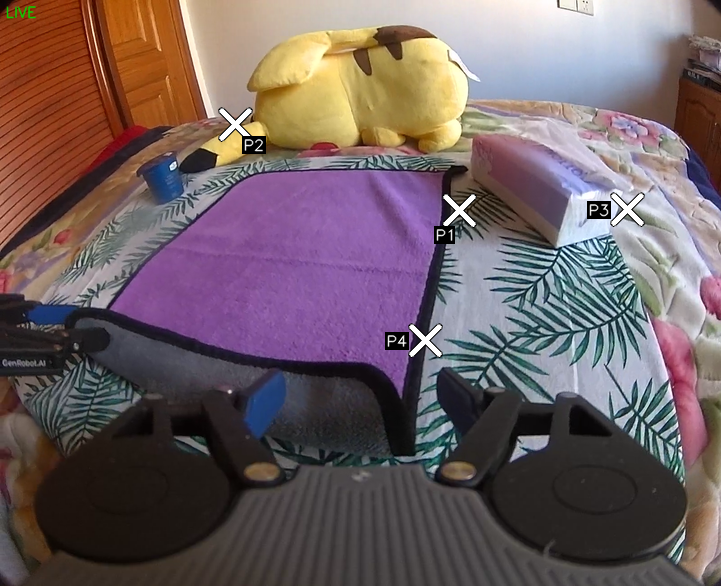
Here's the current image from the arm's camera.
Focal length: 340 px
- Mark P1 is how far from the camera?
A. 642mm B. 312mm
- B.
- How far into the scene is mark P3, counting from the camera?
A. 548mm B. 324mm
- B.
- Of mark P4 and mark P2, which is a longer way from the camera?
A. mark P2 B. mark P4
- A.
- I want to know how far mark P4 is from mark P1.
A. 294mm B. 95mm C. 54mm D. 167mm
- D.
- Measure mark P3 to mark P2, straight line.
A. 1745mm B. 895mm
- B.
